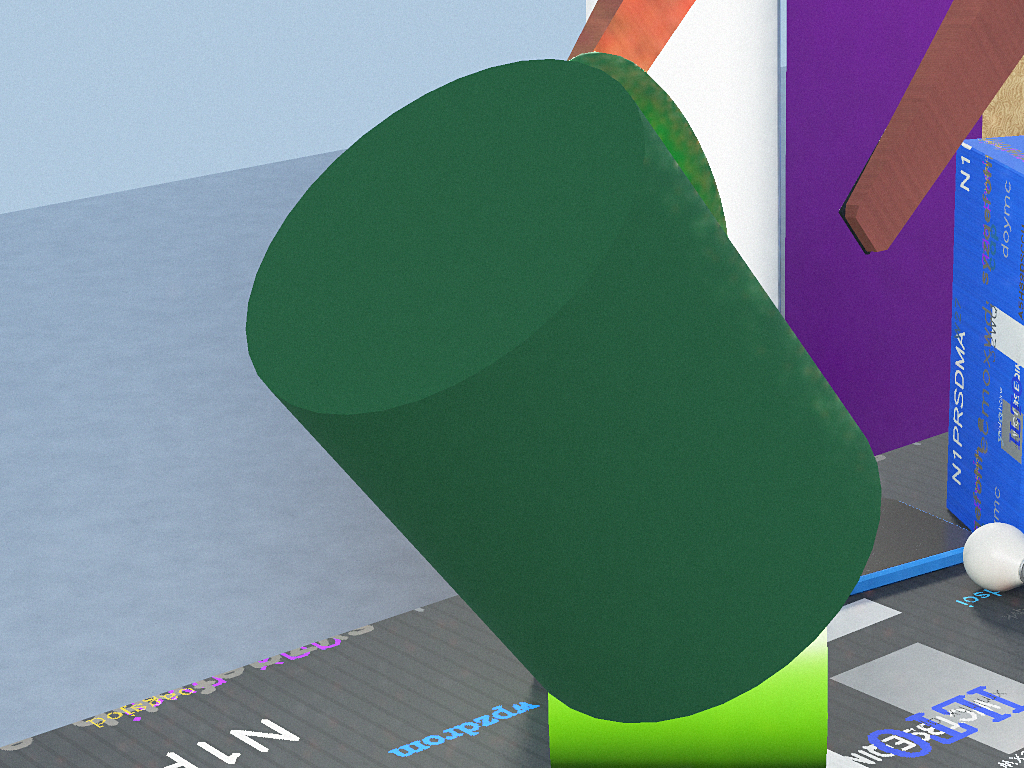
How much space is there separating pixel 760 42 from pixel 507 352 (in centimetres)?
40.4

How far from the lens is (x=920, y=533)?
1.136 metres

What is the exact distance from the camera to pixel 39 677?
3.196m

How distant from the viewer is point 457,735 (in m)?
0.964

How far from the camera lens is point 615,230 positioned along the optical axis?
0.354 meters

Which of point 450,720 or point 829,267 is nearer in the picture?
point 450,720

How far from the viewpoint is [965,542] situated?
112.3 cm

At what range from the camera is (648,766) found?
2.456 ft

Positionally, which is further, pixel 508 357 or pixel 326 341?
pixel 326 341

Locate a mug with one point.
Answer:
(571, 386)

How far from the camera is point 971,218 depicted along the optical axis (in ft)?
3.685

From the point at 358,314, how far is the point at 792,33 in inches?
122.42

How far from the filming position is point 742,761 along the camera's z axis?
744 millimetres

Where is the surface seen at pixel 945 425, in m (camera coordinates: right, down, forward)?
(0.597, 0.057, 3.348)

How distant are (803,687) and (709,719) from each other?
0.099 ft

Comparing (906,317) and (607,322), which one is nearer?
(607,322)

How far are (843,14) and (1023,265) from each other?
7.620 ft

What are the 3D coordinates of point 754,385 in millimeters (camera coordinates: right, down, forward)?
(38, 0, 381)
